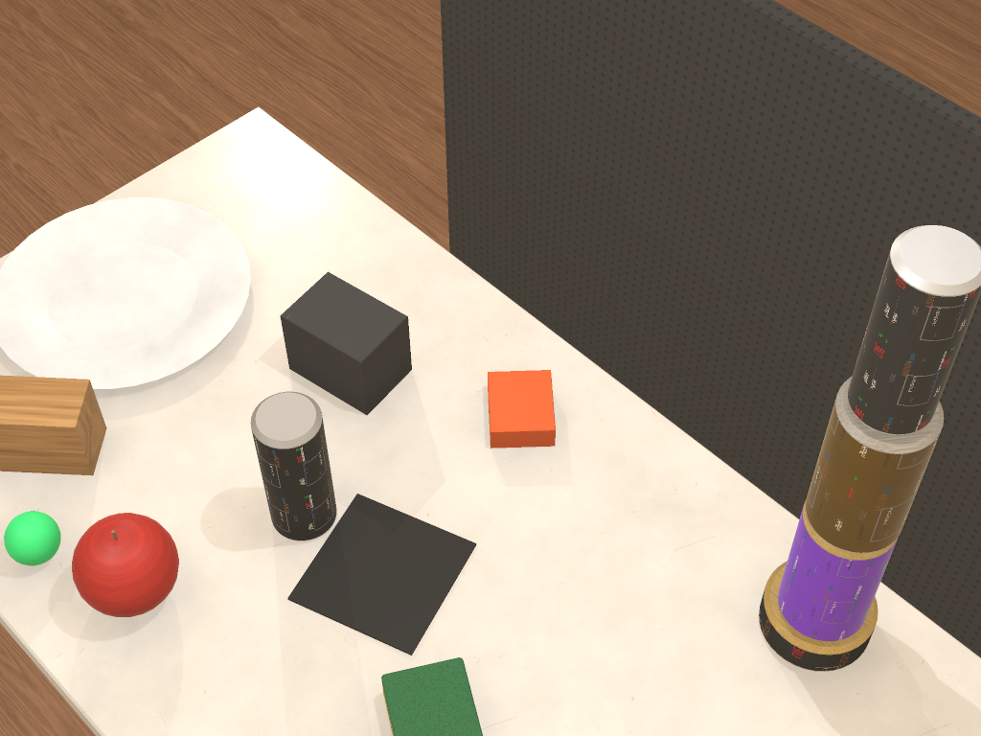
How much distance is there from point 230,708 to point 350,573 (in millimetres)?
140

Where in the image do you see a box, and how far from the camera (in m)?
[521, 409], 1.214 m

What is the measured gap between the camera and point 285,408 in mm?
1077

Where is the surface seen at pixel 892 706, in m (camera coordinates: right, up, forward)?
(0.297, -0.250, 1.069)

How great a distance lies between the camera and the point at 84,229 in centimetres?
136.8

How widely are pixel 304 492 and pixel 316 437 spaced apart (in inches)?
2.26

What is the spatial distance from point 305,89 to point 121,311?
140.7cm

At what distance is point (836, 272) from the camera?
4.540 ft

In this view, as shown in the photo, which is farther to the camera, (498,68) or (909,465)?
(498,68)

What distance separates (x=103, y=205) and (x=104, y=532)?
41.8 centimetres

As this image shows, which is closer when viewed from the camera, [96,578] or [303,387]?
[96,578]

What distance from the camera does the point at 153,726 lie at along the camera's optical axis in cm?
106.1

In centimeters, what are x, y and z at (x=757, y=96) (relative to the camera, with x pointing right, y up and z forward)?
(24.5, 24.9, 132.9)

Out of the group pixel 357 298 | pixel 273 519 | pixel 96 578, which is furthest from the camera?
pixel 357 298

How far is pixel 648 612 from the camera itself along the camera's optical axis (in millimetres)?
1119

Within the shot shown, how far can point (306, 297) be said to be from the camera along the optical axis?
1230 mm

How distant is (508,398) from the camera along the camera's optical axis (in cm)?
122.2

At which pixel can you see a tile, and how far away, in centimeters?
(383,573), 114.0 centimeters

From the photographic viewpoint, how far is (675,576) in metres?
1.140
